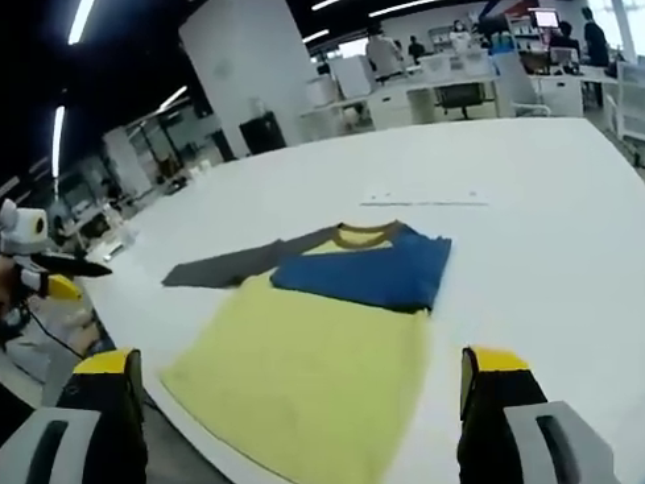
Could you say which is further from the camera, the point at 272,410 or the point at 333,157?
the point at 333,157

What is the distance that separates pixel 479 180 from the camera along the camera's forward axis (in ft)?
1.805

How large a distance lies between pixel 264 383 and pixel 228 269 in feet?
1.072

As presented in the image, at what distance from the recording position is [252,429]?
0.272 meters

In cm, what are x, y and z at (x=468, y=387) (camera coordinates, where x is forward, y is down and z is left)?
(8.5, 5.5, -5.6)

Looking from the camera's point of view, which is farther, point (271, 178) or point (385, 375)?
point (271, 178)

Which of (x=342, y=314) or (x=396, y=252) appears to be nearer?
(x=342, y=314)

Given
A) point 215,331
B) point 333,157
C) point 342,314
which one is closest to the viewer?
point 342,314

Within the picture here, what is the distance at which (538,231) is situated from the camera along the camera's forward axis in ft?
1.192

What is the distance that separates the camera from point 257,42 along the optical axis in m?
2.511

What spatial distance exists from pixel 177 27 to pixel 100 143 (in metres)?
2.995

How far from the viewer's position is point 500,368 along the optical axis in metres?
0.083

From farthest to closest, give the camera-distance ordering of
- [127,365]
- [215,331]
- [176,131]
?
[176,131] → [215,331] → [127,365]

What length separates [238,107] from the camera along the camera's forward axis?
2.941m

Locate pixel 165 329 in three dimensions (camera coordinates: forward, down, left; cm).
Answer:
(48.6, 18.2, 31.6)

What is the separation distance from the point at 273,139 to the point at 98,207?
407.2 centimetres

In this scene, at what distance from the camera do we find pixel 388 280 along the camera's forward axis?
407 mm

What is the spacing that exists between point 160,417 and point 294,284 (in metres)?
0.331

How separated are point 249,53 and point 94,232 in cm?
441.6

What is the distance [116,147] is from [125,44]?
2658 millimetres

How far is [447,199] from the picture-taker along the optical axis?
1.749 ft

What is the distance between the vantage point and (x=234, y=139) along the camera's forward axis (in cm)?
326.8

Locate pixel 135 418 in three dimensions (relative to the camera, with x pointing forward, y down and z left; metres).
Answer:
(0.065, 0.062, 0.062)
